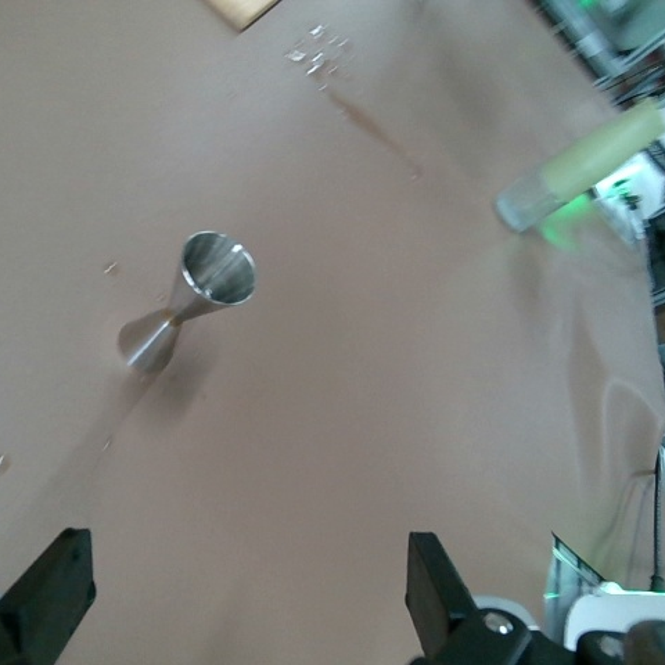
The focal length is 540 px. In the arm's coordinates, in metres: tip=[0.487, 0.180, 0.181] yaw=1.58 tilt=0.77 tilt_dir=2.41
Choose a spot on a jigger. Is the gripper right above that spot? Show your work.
Jigger: at (215, 280)
Spot straight below the gripper: (88, 570)
Offset right in the picture ≈ 0.028 m
Offset up in the picture ≈ 0.156 m
Picture right, in the arm's axes = (cos(yaw), sin(yaw)) = (cos(1.58), sin(1.58)) = (-0.009, 1.000)
Picture up, in the arm's axes = (-sin(yaw), cos(yaw)) = (-1.000, -0.009)
Move = offset right × picture right + offset up × picture up = 0.028 × (-0.009, 1.000) + 0.156 × (-1.000, -0.009) = (-0.156, 0.027) m
Goal = tip + move = (0.487, 0.180) + (-0.156, 0.027) = (0.331, 0.207) m
Length of the move = √((-0.156)² + 0.027²) = 0.158 m
Lined up (within 0.02 m)? 0.158 ≥ 0.02, so no
